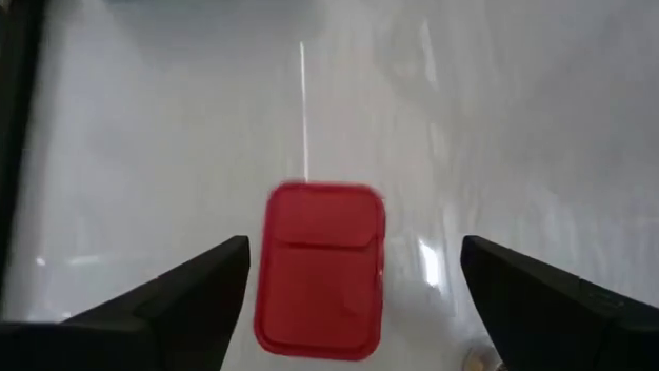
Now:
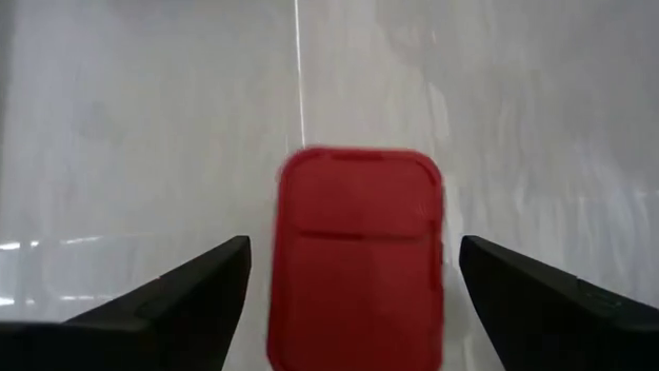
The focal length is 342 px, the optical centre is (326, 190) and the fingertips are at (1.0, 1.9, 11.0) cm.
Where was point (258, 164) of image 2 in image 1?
[254, 193]
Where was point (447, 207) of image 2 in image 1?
[392, 225]
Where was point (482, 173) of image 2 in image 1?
[435, 201]
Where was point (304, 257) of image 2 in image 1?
[283, 262]
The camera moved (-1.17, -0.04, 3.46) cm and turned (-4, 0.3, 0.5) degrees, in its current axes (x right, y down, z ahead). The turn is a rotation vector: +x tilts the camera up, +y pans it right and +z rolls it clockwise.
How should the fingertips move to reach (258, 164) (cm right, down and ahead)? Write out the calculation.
Same point in image 1: (254, 193)
Lens distortion: small
Without the rotation = (254, 193) rotated by (4, -0.3, -0.5) degrees = (252, 170)
Parallax in x = 252 - 258 = -6 px, too small to triangulate
Estimated depth ~ 17.1 cm
Right of the camera = (x - centre x) * depth / focal length = (258 - 326) * 17.1 / 342 = -3.4 cm
Down from the camera = (y - centre y) * depth / focal length = (164 - 190) * 17.1 / 342 = -1.3 cm
Offset = (right, down, depth) - fingertips = (-3.4, -1.3, 17.1) - (1.0, 1.9, 11.0) = (-4.4, -3.2, 6.1) cm
Between the fingers? no
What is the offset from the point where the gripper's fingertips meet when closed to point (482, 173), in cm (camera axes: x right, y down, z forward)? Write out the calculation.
Same point in image 1: (435, 201)
Lens distortion: small
Without the rotation = (435, 201) rotated by (4, -0.3, -0.5) degrees = (433, 176)
Parallax in x = 433 - 482 = -49 px
Pixels from centre = 433 - 326 = 107 px
Depth = (focal length * move right - pixels from centre * move ahead) / parallax = (342 * (-1.17) - 107 * 3.46) / (-49) = (-400.14 - 370.22) / (-49) = -770.36 / (-49) = 15.7 cm
Right of the camera = (x - centre x) * depth / focal length = (482 - 326) * 15.7 / 342 = 7.2 cm
Down from the camera = (y - centre y) * depth / focal length = (173 - 190) * 15.7 / 342 = -0.8 cm
Offset = (right, down, depth) - fingertips = (7.2, -0.8, 15.7) - (1.0, 1.9, 11.0) = (6.2, -2.7, 4.7) cm
Between the fingers? no
